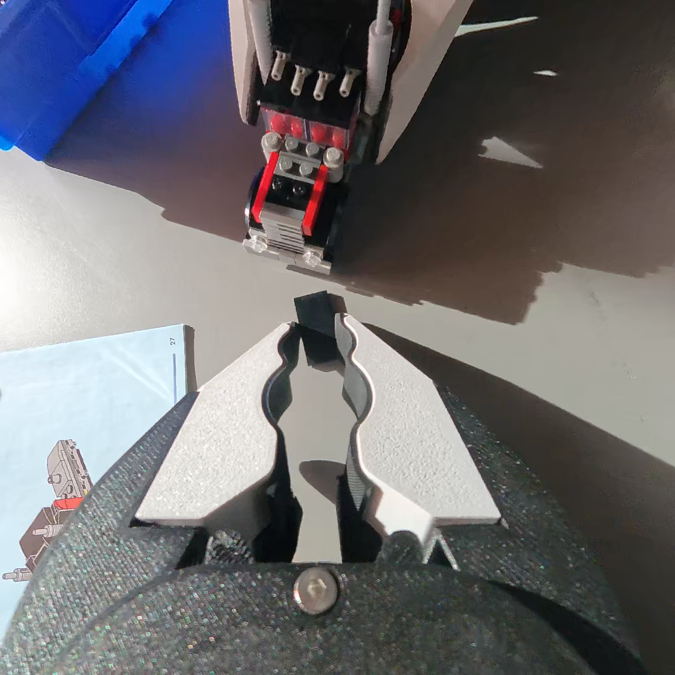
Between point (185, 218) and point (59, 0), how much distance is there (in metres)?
0.097

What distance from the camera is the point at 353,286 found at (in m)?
0.159

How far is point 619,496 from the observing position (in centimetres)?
13.1

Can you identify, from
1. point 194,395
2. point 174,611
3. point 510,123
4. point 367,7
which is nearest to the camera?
point 174,611

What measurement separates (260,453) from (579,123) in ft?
0.656

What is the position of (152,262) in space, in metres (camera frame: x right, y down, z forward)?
(-0.093, -0.037, 0.169)

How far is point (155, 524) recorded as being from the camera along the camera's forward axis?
0.059m

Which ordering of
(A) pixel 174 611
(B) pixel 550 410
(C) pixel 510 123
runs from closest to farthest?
(A) pixel 174 611 < (B) pixel 550 410 < (C) pixel 510 123

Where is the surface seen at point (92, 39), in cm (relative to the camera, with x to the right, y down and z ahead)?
(-11.7, -14.1, 16.5)

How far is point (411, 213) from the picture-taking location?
165 millimetres

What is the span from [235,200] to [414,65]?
3.71 inches

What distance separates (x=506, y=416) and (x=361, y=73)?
135 millimetres

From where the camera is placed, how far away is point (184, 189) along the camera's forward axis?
0.583 ft

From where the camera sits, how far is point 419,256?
0.160 meters

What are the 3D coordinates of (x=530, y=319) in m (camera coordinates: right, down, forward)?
(0.080, -0.006, 0.150)

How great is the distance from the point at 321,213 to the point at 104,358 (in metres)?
0.123

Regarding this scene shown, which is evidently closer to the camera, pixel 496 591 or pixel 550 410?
pixel 496 591

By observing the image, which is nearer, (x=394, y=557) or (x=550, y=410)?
(x=394, y=557)

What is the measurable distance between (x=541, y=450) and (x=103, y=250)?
8.73 inches

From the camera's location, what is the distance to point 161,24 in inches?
8.07

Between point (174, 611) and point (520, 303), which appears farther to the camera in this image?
point (520, 303)

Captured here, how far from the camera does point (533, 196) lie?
6.43 inches

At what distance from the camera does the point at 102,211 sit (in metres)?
0.178
